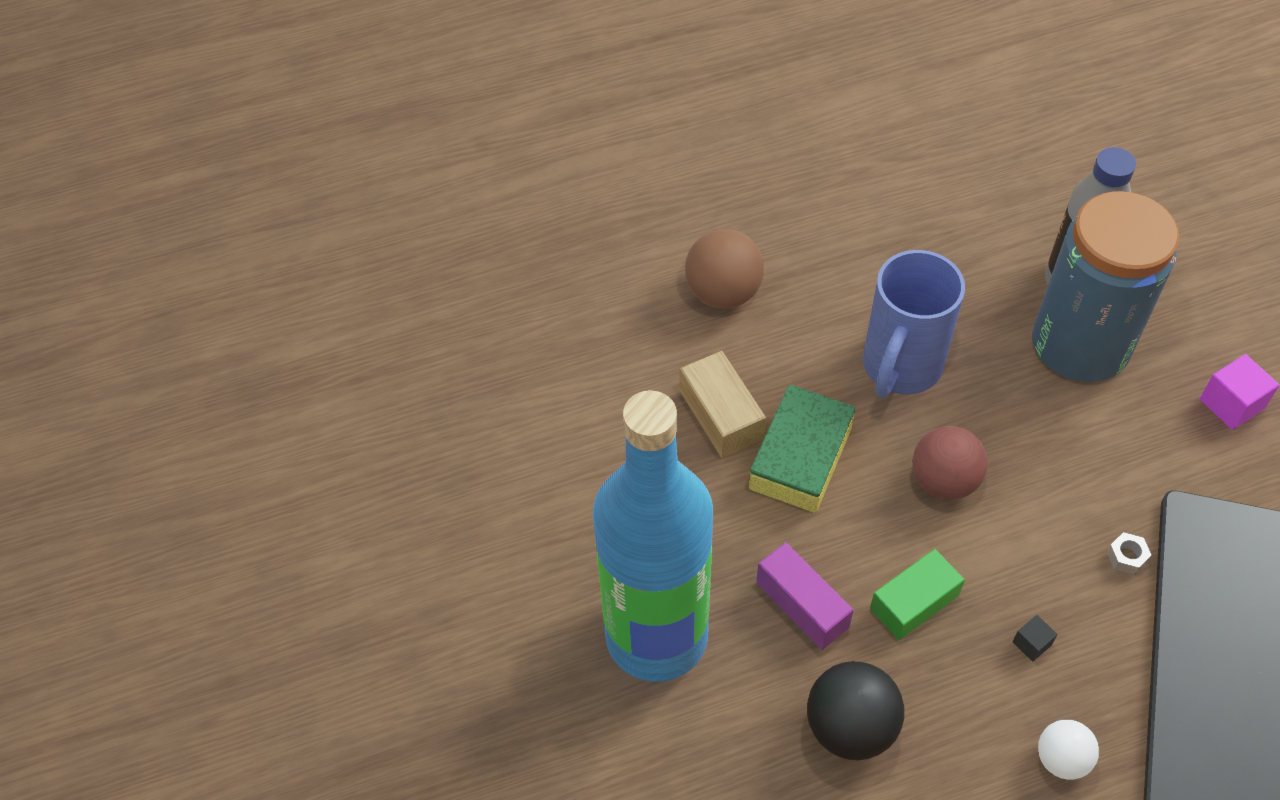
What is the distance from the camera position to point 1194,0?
141.0 cm

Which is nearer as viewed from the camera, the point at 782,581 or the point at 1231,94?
the point at 782,581

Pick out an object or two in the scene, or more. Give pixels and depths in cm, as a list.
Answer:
- ball (1068, 749): 95.5 cm
- cube (1239, 391): 111.2 cm

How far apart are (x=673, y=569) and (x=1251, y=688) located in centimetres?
44.0

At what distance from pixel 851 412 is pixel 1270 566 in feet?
1.079

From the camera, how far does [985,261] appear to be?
48.62 inches

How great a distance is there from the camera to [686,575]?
0.898 metres

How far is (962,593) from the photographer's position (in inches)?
41.80

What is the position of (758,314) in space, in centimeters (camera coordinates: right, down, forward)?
(10.1, -7.3, 120.9)

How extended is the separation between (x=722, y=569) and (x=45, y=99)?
0.817m

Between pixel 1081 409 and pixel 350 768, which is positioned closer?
pixel 350 768

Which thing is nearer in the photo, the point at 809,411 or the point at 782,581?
the point at 782,581

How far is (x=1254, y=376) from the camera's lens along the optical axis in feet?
3.672

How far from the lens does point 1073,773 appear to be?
958 millimetres

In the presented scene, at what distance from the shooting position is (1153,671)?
1015mm

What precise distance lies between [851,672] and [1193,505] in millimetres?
322

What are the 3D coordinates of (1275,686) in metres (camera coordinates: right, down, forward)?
(0.450, 0.203, 1.004)

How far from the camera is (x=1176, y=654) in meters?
1.019
